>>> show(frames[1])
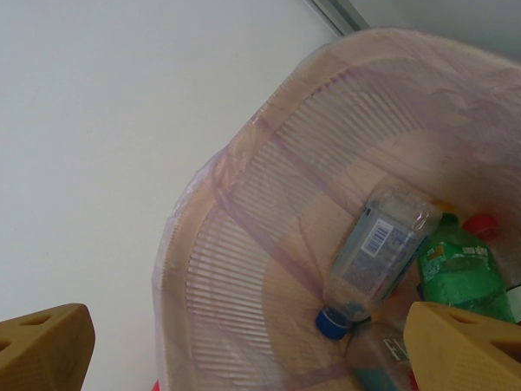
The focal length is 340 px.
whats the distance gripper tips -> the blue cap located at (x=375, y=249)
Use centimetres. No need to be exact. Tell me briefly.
approx 24 cm
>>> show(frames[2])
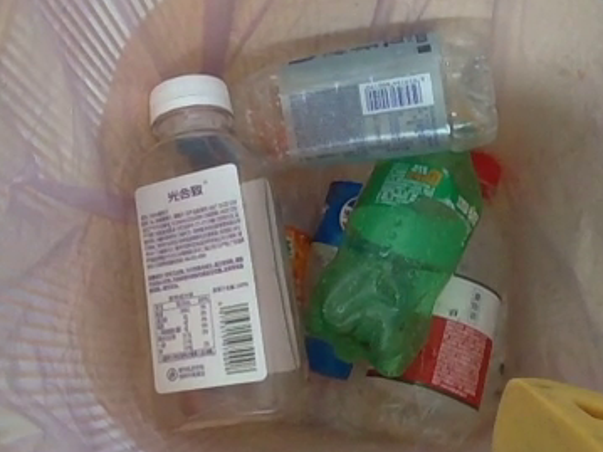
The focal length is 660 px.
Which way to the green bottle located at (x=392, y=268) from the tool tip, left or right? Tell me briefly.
Right, that's it.
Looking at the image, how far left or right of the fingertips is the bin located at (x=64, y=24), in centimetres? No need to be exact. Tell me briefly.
Should be 6 cm left.
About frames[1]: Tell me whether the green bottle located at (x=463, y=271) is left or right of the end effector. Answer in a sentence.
I'm going with right.
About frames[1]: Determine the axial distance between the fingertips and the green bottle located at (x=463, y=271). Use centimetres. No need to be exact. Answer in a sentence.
That'd be 16 cm.
